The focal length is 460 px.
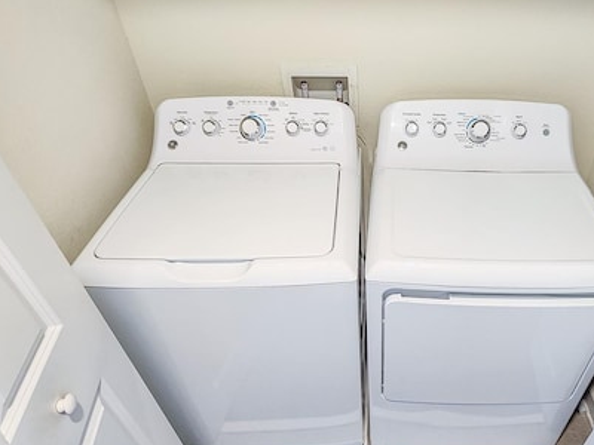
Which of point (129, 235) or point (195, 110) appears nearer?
point (129, 235)

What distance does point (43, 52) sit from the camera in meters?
1.19

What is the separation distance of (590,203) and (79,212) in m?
1.36

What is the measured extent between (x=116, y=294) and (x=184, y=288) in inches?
6.4

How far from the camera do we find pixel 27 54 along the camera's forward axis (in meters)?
1.13

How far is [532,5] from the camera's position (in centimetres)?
134

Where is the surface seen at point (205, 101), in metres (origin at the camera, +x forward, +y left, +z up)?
(1.46, 0.28, 0.37)

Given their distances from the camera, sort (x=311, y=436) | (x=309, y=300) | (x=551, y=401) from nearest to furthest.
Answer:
(x=309, y=300), (x=551, y=401), (x=311, y=436)

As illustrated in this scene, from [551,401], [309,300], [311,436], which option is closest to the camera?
[309,300]

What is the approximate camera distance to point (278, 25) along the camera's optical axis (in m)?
1.48

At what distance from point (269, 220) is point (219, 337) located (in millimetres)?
319

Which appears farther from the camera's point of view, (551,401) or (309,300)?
(551,401)

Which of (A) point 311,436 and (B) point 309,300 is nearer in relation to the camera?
(B) point 309,300

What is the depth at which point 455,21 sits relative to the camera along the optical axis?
140cm

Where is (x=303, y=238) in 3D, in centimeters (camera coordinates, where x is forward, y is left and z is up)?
(110, -2, -4)

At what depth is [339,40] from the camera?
1.48m

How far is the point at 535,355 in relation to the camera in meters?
1.12

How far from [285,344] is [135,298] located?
38 cm

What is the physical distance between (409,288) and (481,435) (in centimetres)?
79

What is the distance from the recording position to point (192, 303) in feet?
3.55

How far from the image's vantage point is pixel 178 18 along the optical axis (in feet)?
4.97

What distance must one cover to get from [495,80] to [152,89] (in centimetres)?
119

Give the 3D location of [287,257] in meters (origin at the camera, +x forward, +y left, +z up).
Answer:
(1.04, 0.02, -0.08)
